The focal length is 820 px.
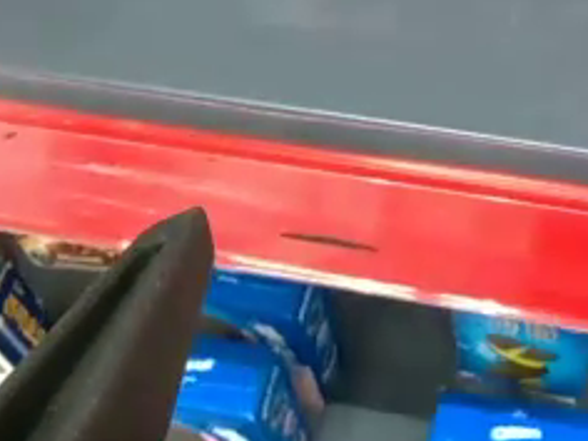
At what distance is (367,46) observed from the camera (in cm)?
23.3

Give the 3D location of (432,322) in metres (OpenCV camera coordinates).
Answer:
(0.109, 0.081, 0.632)

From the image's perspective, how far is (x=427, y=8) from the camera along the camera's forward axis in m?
0.238

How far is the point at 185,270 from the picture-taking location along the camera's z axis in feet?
0.388

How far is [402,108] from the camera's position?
0.216 meters

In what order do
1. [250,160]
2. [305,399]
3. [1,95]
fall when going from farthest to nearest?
[305,399] → [1,95] → [250,160]

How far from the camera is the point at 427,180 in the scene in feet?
0.672

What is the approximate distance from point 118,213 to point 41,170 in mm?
24

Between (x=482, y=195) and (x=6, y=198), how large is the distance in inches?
5.65

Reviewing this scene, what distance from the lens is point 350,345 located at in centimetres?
63.6

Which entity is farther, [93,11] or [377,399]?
[377,399]

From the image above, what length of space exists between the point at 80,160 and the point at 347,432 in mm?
403

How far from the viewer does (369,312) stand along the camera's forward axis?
0.647m

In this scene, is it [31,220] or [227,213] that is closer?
[227,213]

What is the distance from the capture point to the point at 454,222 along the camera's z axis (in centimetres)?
20.7

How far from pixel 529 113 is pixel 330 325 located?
40.8 centimetres

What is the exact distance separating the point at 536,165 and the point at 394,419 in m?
0.426

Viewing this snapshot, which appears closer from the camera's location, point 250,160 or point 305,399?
point 250,160

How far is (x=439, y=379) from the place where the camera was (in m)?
0.603

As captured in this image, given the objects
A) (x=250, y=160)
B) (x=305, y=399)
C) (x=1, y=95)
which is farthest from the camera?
(x=305, y=399)

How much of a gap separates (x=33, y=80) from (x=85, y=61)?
15 mm

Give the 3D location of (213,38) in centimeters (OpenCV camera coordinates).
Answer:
(-2.2, -5.2, 24.7)

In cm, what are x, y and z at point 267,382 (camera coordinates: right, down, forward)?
(-1.4, 9.8, 50.2)
